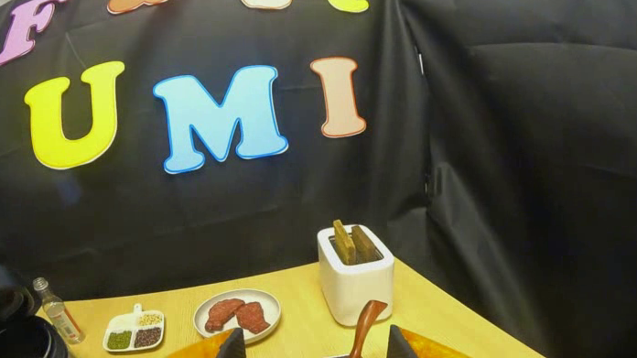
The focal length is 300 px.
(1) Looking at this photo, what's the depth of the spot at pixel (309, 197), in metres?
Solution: 1.016 m
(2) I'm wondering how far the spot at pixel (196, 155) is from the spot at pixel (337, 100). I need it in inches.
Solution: 20.2 in
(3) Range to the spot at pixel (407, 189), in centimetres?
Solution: 111.0 cm
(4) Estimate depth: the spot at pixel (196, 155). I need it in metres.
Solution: 0.822 m
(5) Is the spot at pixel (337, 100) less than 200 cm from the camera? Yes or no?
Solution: yes
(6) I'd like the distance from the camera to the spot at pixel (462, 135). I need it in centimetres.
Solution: 97.8 cm
